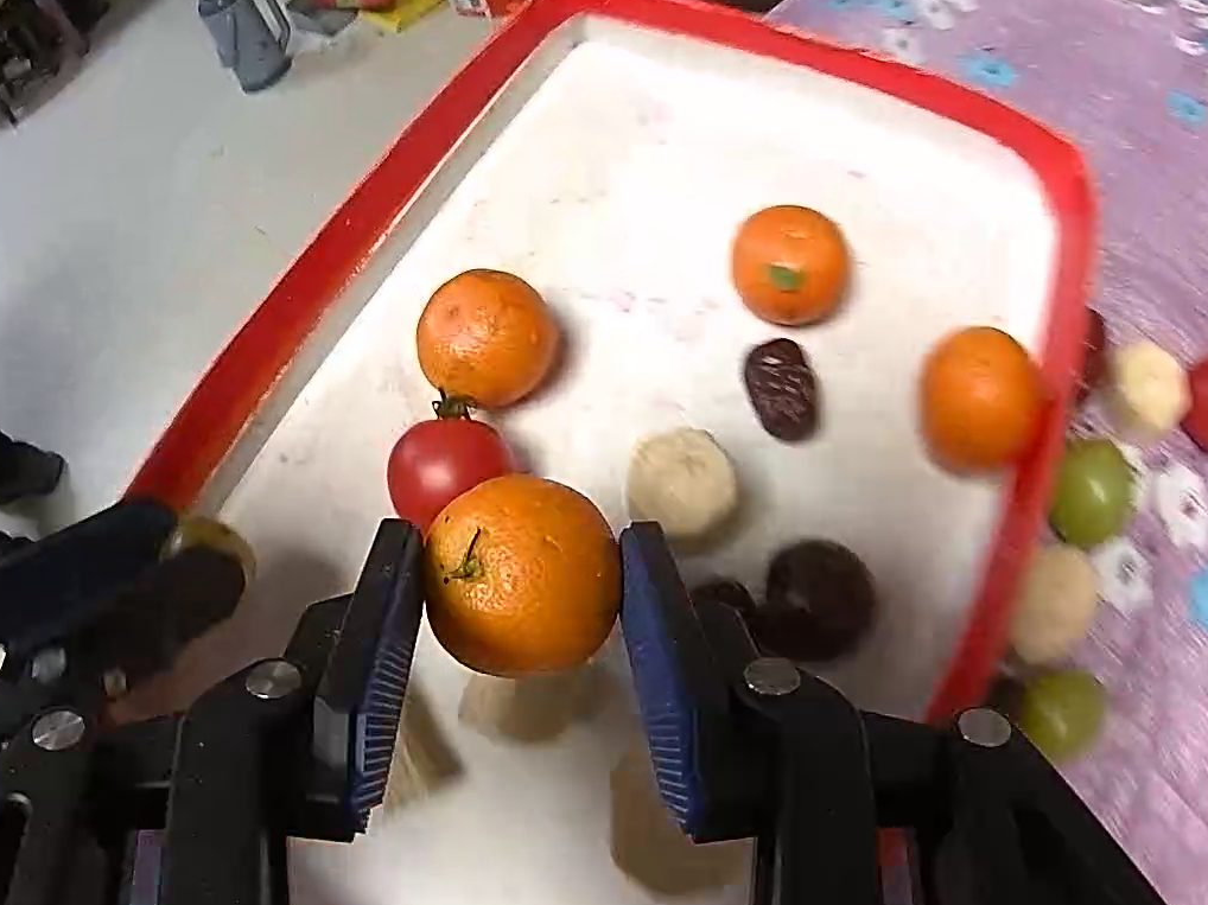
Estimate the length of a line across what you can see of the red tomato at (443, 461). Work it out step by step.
True size ≈ 3.0 cm
Edge pixels: (391, 497), (493, 428)
Apparent size = √((493 − 391)² + (497 − 428)²) = 123 px
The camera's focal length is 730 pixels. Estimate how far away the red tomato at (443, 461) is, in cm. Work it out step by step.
Distance = focal length × true size ÷ apparent size = 730 × 3.0 ÷ 123 = 17.8 cm
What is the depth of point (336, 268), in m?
0.218
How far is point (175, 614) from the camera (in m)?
0.125
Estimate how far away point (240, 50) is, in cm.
177.3
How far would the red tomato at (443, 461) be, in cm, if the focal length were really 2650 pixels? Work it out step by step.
Distance = focal length × true size ÷ apparent size = 2650 × 3.0 ÷ 123 = 64.6 cm
